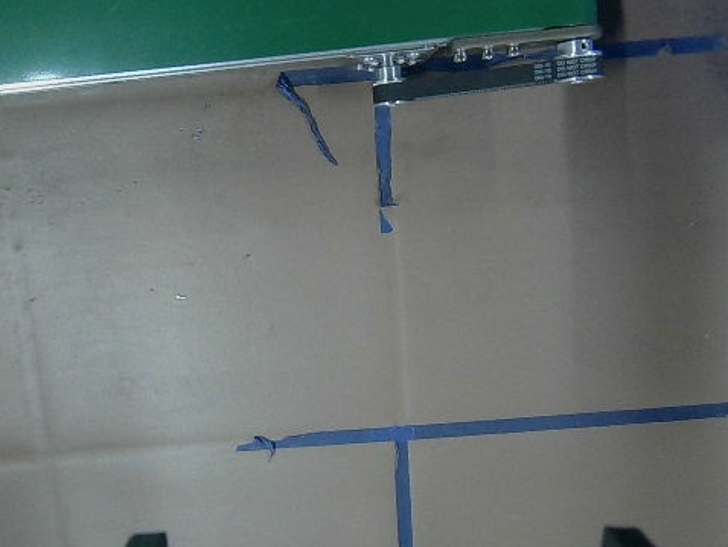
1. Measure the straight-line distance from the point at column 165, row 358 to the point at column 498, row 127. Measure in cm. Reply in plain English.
Roughly 26.8 centimetres in a straight line.
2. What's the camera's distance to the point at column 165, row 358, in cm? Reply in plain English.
It's 47.4 centimetres away.
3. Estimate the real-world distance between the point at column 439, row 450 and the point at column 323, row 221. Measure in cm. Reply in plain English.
It comes to 17.7 centimetres.
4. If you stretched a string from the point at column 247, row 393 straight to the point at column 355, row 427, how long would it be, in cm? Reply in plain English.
Around 7.8 centimetres.
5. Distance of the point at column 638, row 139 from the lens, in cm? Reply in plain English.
Maybe 46.3 centimetres.
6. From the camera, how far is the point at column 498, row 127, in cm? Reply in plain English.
The point at column 498, row 127 sits about 45.9 centimetres away.
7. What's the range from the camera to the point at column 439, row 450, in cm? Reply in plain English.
Maybe 49.1 centimetres.
